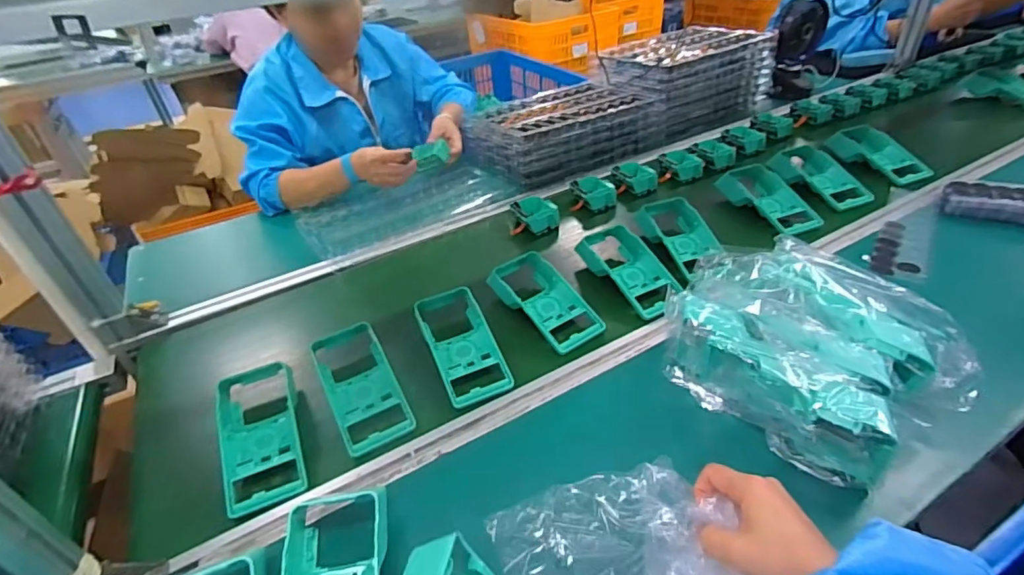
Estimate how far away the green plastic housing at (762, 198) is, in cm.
90.3
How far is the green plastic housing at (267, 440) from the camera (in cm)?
59.0
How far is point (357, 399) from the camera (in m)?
0.609
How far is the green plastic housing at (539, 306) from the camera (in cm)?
72.2
